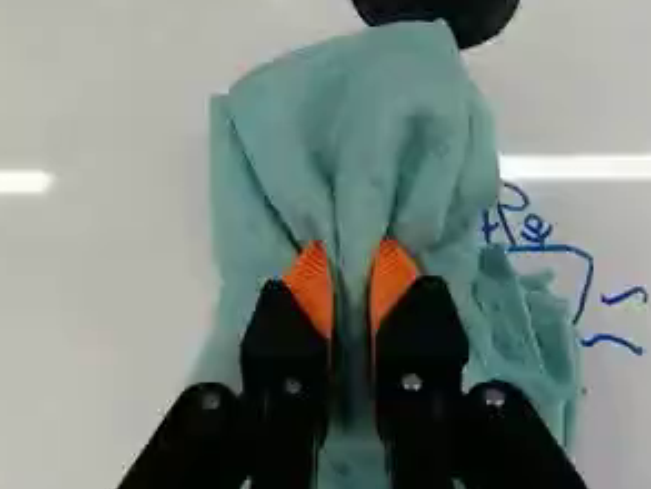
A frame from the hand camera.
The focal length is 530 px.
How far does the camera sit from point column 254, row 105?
16.0 cm.
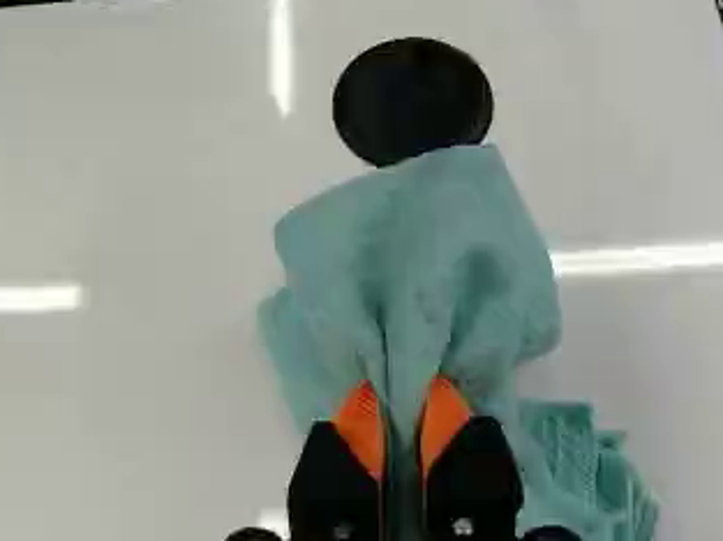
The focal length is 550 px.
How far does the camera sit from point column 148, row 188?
31.1 cm.
